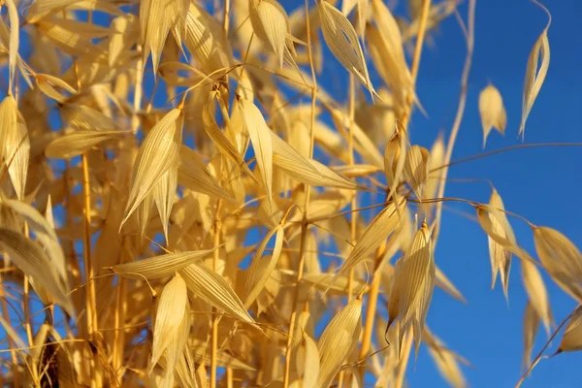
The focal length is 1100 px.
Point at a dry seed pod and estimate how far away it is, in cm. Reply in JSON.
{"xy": [413, 285], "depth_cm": 20.9}
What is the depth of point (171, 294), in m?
0.208
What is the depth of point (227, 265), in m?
0.253
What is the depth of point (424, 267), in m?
0.208
